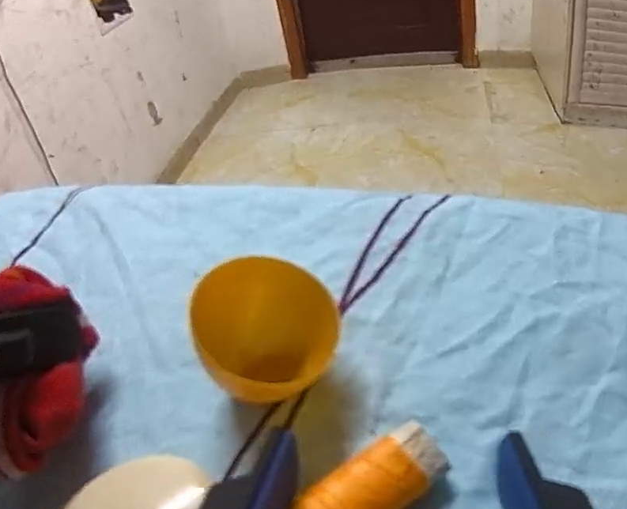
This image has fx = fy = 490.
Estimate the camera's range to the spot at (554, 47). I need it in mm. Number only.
1606
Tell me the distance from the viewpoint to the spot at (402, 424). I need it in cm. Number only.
13
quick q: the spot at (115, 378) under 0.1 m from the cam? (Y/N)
N
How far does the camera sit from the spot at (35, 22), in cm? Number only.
109
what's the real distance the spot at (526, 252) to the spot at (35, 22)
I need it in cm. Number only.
144
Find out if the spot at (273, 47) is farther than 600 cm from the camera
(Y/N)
N
